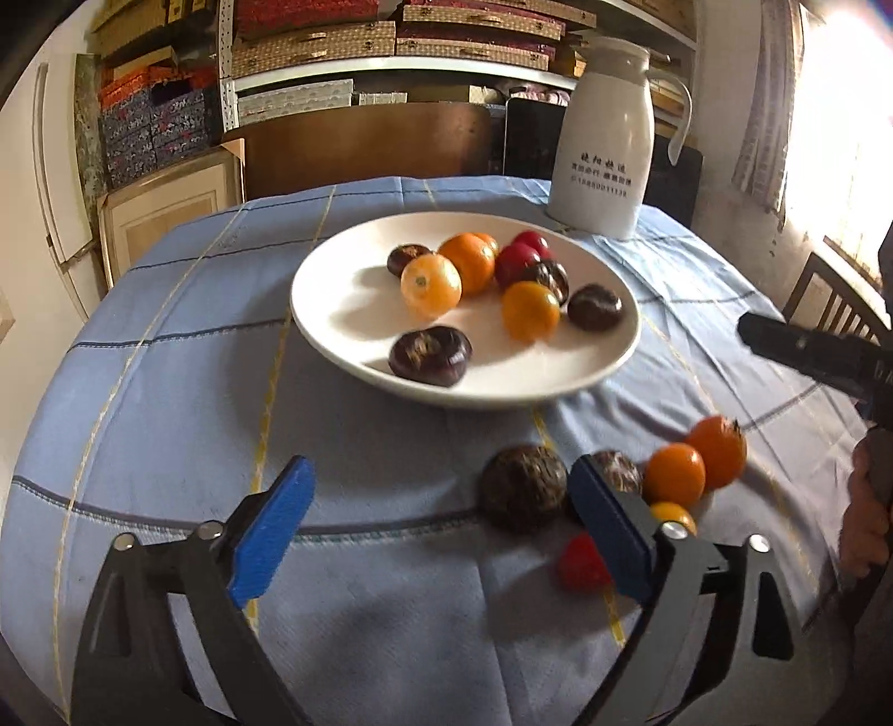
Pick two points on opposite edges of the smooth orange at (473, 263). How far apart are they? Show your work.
Physical size ≈ 4.5 cm
Edges: (455, 235), (487, 286)
Size in the image = √((487 − 455)² + (286 − 235)²) = 60 px
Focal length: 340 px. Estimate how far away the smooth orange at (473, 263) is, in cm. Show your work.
Distance from the camera = focal length × physical size / size in the image = 340 × 4.5 / 60 = 25.5 cm
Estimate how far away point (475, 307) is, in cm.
25.6
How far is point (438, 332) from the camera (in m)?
0.194
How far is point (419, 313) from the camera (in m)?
0.231
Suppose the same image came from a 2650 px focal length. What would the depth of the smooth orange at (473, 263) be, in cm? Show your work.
Distance from the camera = focal length × physical size / size in the image = 2650 × 4.5 / 60 = 198.8 cm
